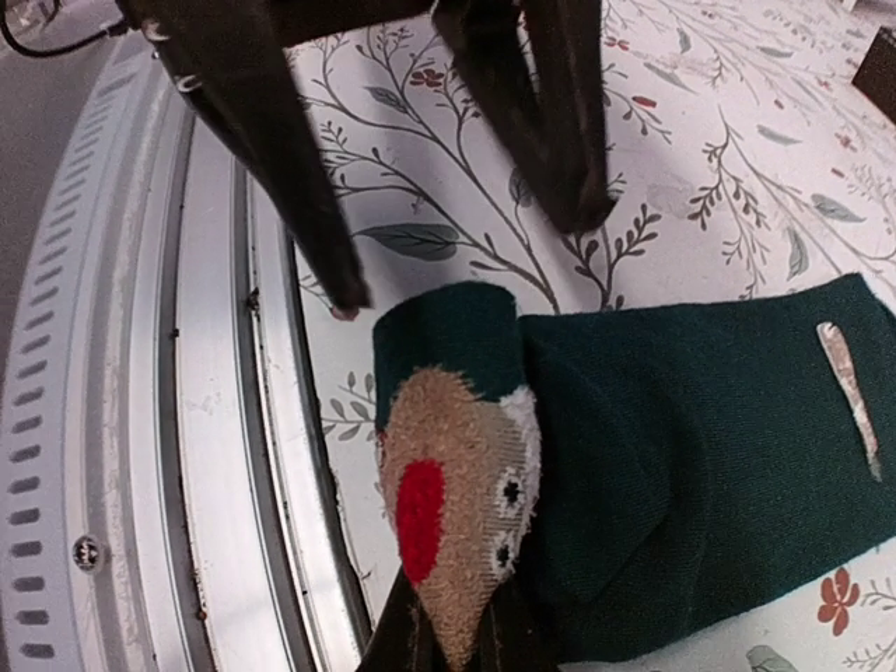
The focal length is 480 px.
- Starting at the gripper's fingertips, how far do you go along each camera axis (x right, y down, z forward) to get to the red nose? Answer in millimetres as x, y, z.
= (-6, -25, -14)
